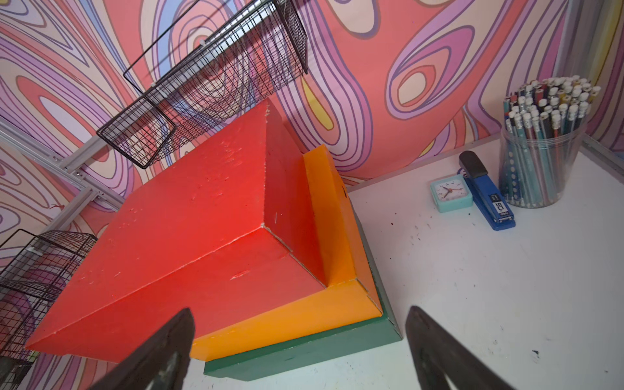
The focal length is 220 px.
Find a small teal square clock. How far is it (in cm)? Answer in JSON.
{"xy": [451, 194], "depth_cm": 45.5}
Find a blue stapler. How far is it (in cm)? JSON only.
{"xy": [495, 209], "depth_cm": 38.6}
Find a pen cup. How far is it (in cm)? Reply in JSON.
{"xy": [536, 161], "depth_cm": 32.4}
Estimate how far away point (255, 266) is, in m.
0.198
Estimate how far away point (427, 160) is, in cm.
57.6
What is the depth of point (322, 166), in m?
0.366
